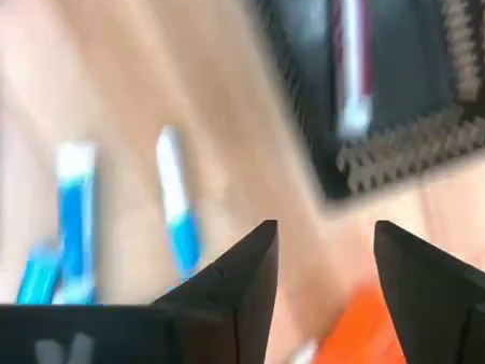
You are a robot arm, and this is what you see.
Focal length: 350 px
Give the along-axis distance from the fingertip plane to the black bin at (421, 74). I need it in millimetres.
117

In image terms, is the black bin at (421, 74) left of the end effector? Reply YES or NO.
NO.

Tell me whether the black bin at (421, 74) is above or below the gripper axis in the wrist view, and how far. I need it in millimetres. Use signs: + is down.
-37

